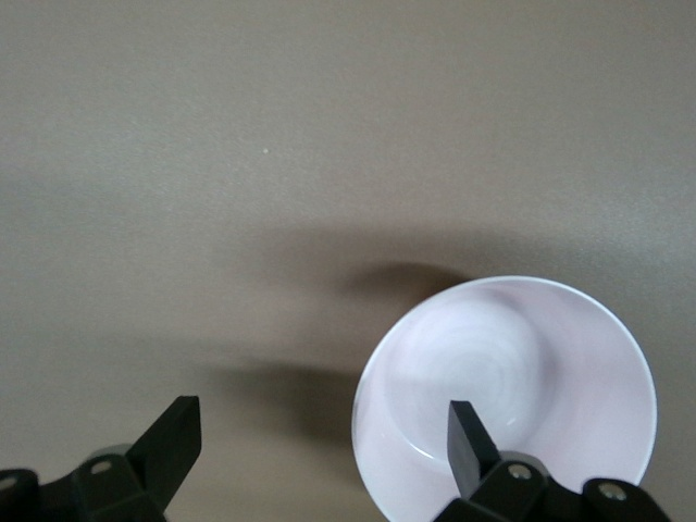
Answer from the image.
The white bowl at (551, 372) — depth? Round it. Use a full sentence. The white bowl sits 0.20 m from the camera.
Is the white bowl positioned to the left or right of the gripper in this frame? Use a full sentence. With respect to the fingers, the white bowl is located on the right.
